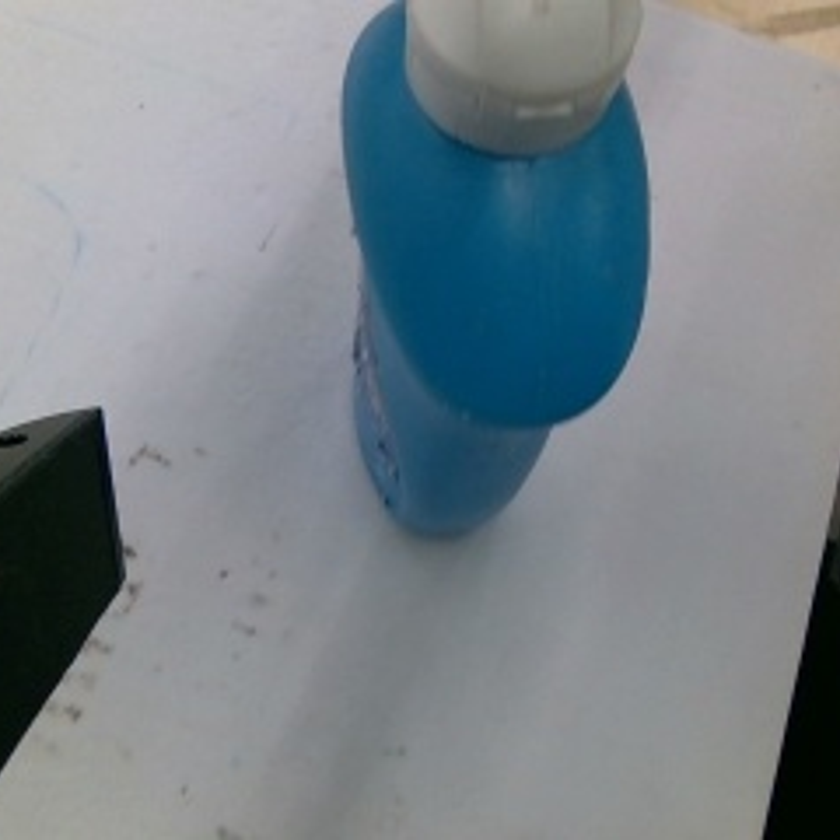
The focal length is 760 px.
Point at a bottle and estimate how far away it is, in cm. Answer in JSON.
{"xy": [495, 159], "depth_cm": 11.0}
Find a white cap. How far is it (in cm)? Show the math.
Position in the image: (516, 61)
Edge pixels: (411, 77), (621, 77)
Size in pixels = 621 - 411 = 210 px
Actual size: about 2.9 cm
Depth = focal length * actual size / size in pixels = 760 * 2.9 / 210 = 10.5 cm
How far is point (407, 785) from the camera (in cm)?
24.8
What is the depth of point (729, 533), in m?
0.28
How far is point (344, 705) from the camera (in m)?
0.25
